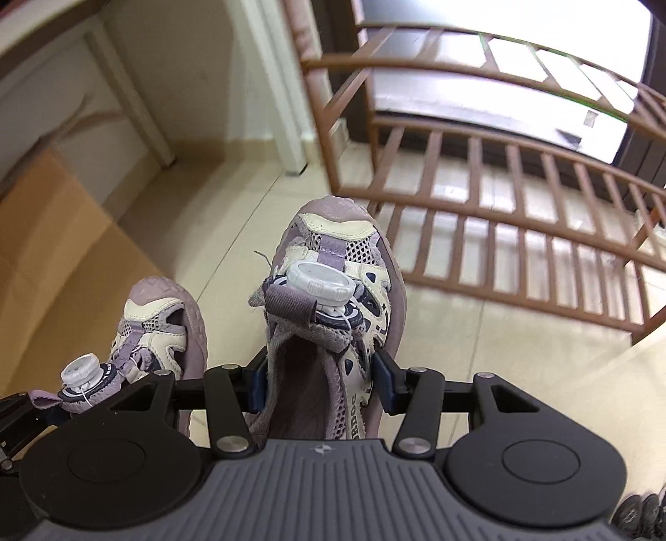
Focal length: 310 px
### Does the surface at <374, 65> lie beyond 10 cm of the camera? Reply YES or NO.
YES

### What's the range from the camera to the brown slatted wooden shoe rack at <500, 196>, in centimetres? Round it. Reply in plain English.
69 cm.

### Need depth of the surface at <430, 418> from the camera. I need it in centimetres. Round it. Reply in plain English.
The depth is 7 cm.

